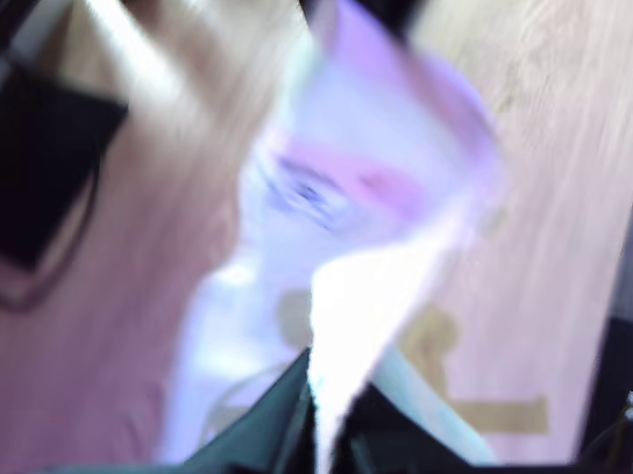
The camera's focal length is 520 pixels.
Is it the surface at (247, 379) or the surface at (471, 50) that's closer to the camera?
A) the surface at (247, 379)
B) the surface at (471, 50)
-> A
distance camera the surface at (77, 109)
A) 35 centimetres
B) 53 centimetres
-> B
I'd like the distance from the camera to the surface at (585, 162).
A) 66 centimetres
B) 12 centimetres
C) 21 centimetres
D) 37 centimetres
-> D
At what distance from the camera does the surface at (334, 93) appear?
A) 7 centimetres
B) 13 centimetres
-> B
